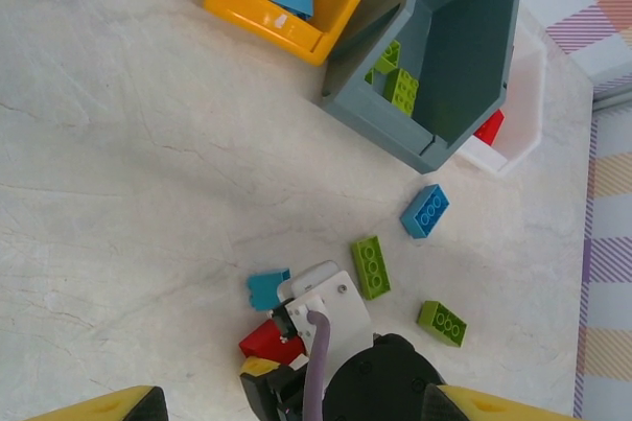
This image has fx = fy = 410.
Prompt: gripper right or left of the lime green brick at pixel (x=375, y=284)?
Response: left

Prompt: If the robot moves its gripper to the right, does the gripper move toward the orange bin at pixel (x=310, y=39)?
Response: yes

Prompt: Using the lime green brick at pixel (x=375, y=284) as the origin, is the orange bin at pixel (x=310, y=39) up or down along the image's vertical axis?
Response: up

